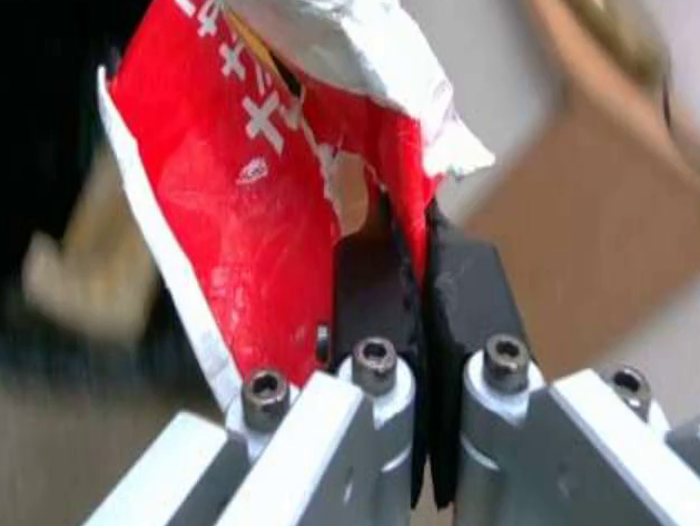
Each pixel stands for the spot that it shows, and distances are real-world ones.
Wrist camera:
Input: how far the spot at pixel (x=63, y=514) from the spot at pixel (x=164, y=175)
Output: 387 mm or so.
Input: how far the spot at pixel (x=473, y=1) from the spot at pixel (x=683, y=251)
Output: 280 mm or so.
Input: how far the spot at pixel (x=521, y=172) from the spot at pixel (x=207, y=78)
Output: 334 mm or so.
